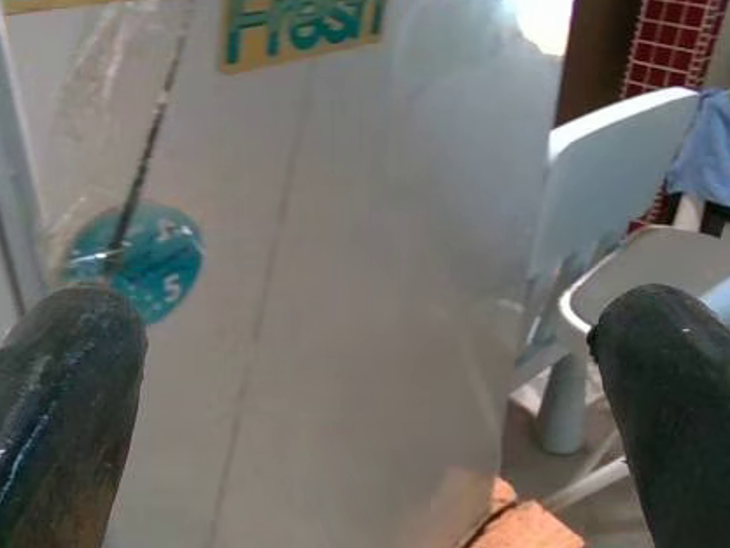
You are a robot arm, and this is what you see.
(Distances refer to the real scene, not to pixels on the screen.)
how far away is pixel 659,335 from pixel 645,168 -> 37.7 inches
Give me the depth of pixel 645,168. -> 38.4 inches
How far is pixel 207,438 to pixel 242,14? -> 9.6 inches
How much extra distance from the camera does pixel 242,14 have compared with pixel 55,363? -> 10.3 inches
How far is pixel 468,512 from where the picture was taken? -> 31.9 inches
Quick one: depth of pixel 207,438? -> 16.8 inches
